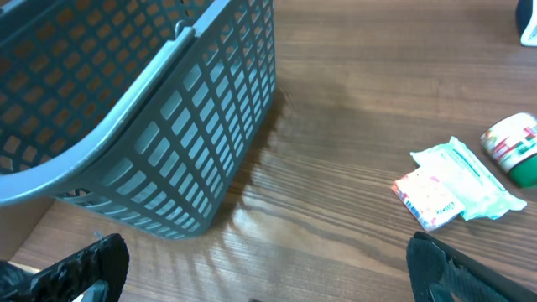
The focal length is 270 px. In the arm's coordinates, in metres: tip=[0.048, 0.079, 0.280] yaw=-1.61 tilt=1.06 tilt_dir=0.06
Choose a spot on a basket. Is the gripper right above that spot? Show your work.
Basket: at (137, 89)
Spot straight below the gripper: below the picture
Gap right in the picture ≈ -0.093 m
Gap up in the picture ≈ 0.110 m
Picture right, in the arm's axes = (cos(yaw), sin(yaw)) = (cos(-1.61), sin(-1.61)) = (-0.039, -0.999)
Picture up, in the arm's axes = (-sin(yaw), cos(yaw)) = (0.999, -0.039)
Move = gap right · picture right + gap up · picture up = -0.093 · (-0.039, -0.999) + 0.110 · (0.999, -0.039) = (0.114, 0.089) m
New position = tip + move = (0.048, 0.079) + (0.114, 0.089) = (0.162, 0.168) m
Length of the move = √(0.114² + 0.089²) = 0.145 m
Lined up (within 0.02 m)? 0.145 ≥ 0.02, so no
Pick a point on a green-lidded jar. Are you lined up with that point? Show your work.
Green-lidded jar: at (509, 138)
Spot straight below the gripper: below the picture
Gap right in the picture ≈ 0.285 m
Gap up in the picture ≈ 0.193 m
Picture right, in the arm's axes = (cos(yaw), sin(yaw)) = (cos(-1.61), sin(-1.61)) = (-0.039, -0.999)
Picture up, in the arm's axes = (-sin(yaw), cos(yaw)) = (0.999, -0.039)
Move = gap right · picture right + gap up · picture up = 0.285 · (-0.039, -0.999) + 0.193 · (0.999, -0.039) = (0.182, -0.292) m
New position = tip + move = (0.048, 0.079) + (0.182, -0.292) = (0.230, -0.213) m
Length of the move = √(0.182² + (-0.292)²) = 0.344 m
Lined up (within 0.02 m)? 0.344 ≥ 0.02, so no
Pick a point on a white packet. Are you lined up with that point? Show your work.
White packet: at (487, 200)
Spot straight below the gripper: below the picture
Gap right in the picture ≈ 0.237 m
Gap up in the picture ≈ 0.116 m
Picture right, in the arm's axes = (cos(yaw), sin(yaw)) = (cos(-1.61), sin(-1.61)) = (-0.039, -0.999)
Picture up, in the arm's axes = (-sin(yaw), cos(yaw)) = (0.999, -0.039)
Move = gap right · picture right + gap up · picture up = 0.237 · (-0.039, -0.999) + 0.116 · (0.999, -0.039) = (0.107, -0.241) m
New position = tip + move = (0.048, 0.079) + (0.107, -0.241) = (0.155, -0.162) m
Length of the move = √(0.107² + (-0.241)²) = 0.264 m
Lined up (within 0.02 m)? 0.264 ≥ 0.02, so no
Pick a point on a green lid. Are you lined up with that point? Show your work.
Green lid: at (523, 173)
Spot straight below the gripper: below the picture
Gap right in the picture ≈ 0.290 m
Gap up in the picture ≈ 0.150 m
Picture right, in the arm's axes = (cos(yaw), sin(yaw)) = (cos(-1.61), sin(-1.61)) = (-0.039, -0.999)
Picture up, in the arm's axes = (-sin(yaw), cos(yaw)) = (0.999, -0.039)
Move = gap right · picture right + gap up · picture up = 0.290 · (-0.039, -0.999) + 0.150 · (0.999, -0.039) = (0.139, -0.296) m
New position = tip + move = (0.048, 0.079) + (0.139, -0.296) = (0.187, -0.217) m
Length of the move = √(0.139² + (-0.296)²) = 0.327 m
Lined up (within 0.02 m)? 0.327 ≥ 0.02, so no
